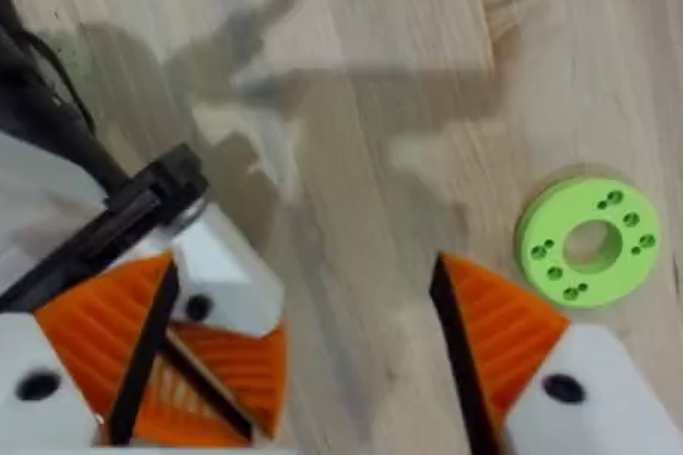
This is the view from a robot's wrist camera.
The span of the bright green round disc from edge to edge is 3.6 inches.
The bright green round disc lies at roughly 14.3 inches from the camera.
